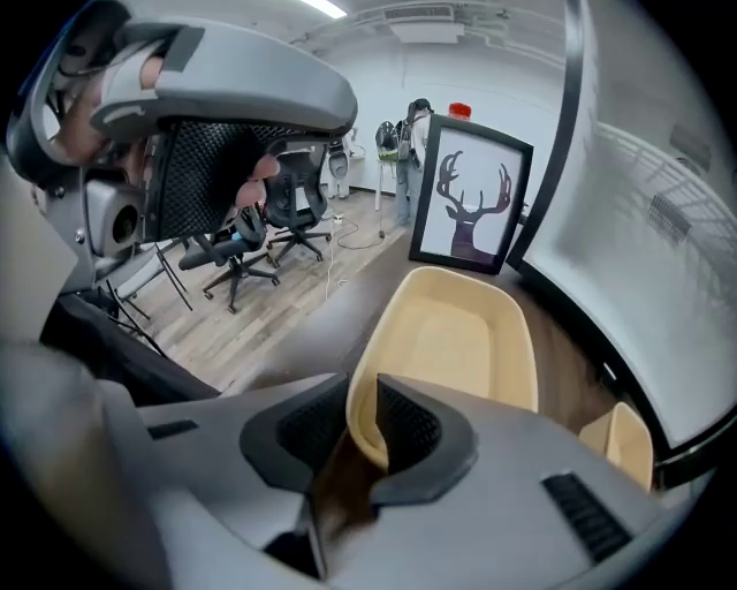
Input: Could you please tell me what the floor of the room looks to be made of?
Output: Wood or wood-look planks
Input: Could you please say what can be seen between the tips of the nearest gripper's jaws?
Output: The rim of a pale yellow tray
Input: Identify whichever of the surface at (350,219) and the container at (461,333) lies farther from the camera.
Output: The surface at (350,219).
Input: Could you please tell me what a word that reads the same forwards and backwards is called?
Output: A palindrome
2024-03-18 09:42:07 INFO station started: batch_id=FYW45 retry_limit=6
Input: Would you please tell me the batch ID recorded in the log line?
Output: The batch ID in the log line is FYW45.
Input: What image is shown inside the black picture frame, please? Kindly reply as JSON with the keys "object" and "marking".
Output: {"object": "framed picture", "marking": "dark silhouette of an antlered deer"}
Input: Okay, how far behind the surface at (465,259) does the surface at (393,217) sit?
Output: 2.18 metres.
